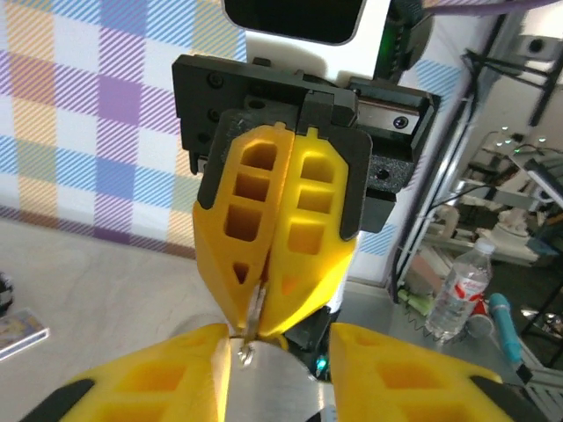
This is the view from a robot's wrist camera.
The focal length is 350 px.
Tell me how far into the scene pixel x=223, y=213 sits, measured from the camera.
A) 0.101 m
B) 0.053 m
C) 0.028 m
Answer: A
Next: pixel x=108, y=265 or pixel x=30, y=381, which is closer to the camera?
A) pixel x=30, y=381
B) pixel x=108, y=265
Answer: A
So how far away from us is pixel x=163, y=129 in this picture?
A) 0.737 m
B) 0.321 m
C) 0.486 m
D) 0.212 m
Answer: A
